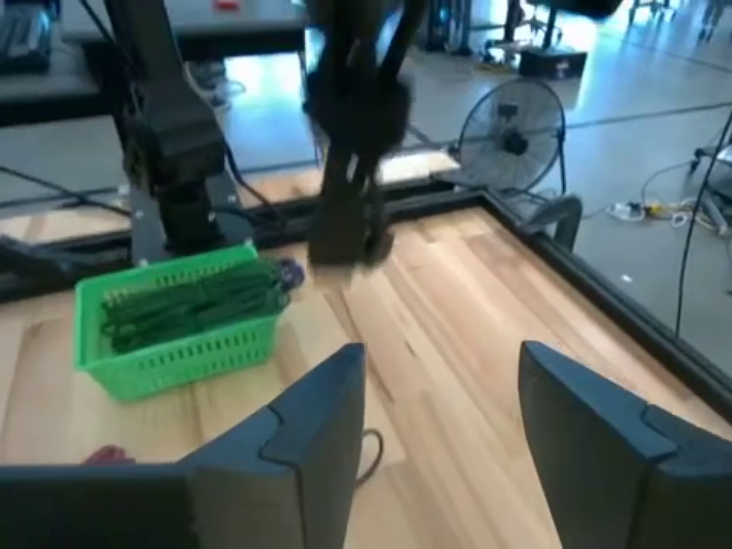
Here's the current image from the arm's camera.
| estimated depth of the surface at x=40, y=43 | 97.3 centimetres. |
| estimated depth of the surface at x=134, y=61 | 43.8 centimetres. |
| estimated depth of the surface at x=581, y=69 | 435.2 centimetres. |
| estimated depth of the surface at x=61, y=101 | 87.1 centimetres. |
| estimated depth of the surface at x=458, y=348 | 45.1 centimetres. |
